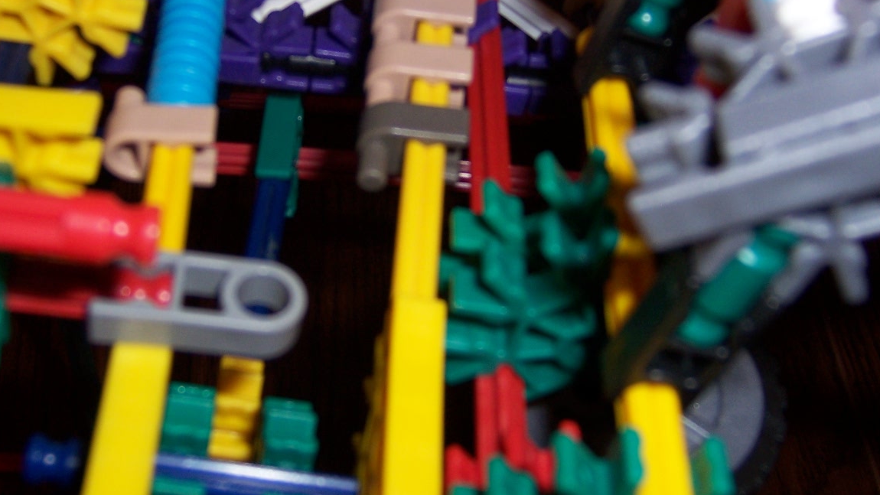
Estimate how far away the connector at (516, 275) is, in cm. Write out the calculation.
Endpoints: (594, 152), (547, 394)
True span ≈ 3.0 cm
Apparent span = √((594 − 547)² + (394 − 152)²) = 247 px
Focal length ≈ 1130 px
Depth = focal length × true span / apparent span = 1130 × 3.0 / 247 = 13.7 cm
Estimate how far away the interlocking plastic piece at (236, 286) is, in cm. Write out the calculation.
Endpoints: (92, 301), (302, 321)
True span ≈ 2.5 cm
Apparent span = √((302 − 92)² + (321 − 301)²) = 211 px
Depth = focal length × true span / apparent span = 1130 × 2.5 / 211 = 13.4 cm
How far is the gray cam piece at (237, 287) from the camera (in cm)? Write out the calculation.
Endpoints: (90, 301), (302, 322)
True span ≈ 2.5 cm
Apparent span = √((302 − 90)² + (322 − 301)²) = 213 px
Depth = focal length × true span / apparent span = 1130 × 2.5 / 213 = 13.3 cm
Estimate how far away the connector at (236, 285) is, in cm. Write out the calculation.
Endpoints: (92, 300), (302, 321)
True span ≈ 2.4 cm
Apparent span = √((302 − 92)² + (321 − 300)²) = 211 px
Depth = focal length × true span / apparent span = 1130 × 2.4 / 211 = 12.9 cm
